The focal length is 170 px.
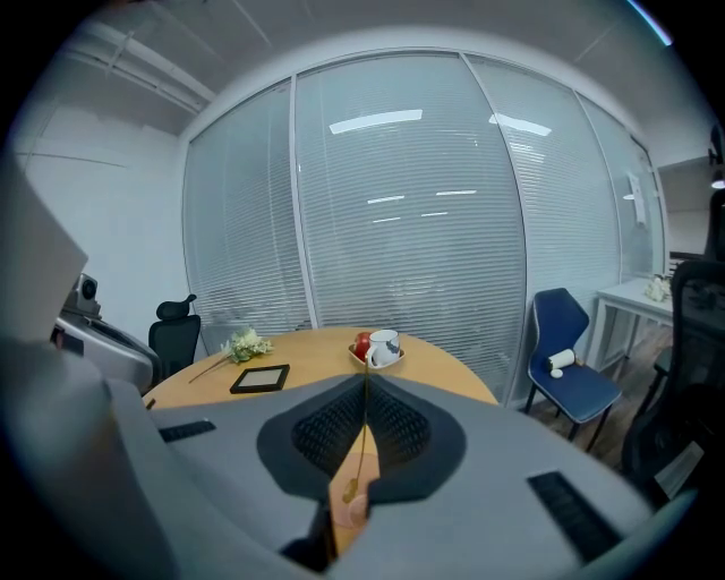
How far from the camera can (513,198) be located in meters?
0.608

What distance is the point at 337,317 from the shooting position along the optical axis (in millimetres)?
838

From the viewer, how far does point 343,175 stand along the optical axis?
0.713 metres

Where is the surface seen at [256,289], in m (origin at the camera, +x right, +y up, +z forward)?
(-0.634, 0.010, 0.890)

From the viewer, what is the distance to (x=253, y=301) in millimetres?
907

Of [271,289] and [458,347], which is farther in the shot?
[271,289]

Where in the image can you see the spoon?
(352,482)

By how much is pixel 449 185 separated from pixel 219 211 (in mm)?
1339

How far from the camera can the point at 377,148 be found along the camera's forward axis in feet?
2.189

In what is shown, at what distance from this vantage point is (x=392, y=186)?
2.274 ft

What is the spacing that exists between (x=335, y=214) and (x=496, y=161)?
83.5 centimetres

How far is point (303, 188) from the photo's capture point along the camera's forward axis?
0.751m

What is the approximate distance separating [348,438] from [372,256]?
2.377 ft

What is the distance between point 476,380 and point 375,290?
21.41 inches

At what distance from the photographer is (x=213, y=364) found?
1.587 ft

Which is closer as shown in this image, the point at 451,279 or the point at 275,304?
the point at 451,279

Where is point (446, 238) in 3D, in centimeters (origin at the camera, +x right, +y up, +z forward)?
(35.6, 23.3, 69.9)

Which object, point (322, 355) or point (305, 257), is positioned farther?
point (305, 257)
